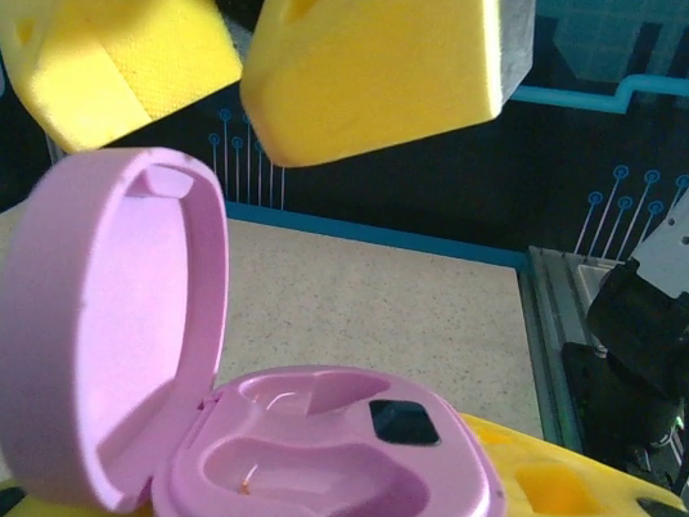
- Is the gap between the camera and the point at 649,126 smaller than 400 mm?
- No
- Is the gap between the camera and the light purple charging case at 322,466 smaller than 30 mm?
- No
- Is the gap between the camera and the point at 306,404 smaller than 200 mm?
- Yes
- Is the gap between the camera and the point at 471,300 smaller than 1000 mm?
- Yes
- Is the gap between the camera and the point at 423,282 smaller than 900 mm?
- Yes
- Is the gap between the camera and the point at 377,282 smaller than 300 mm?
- No
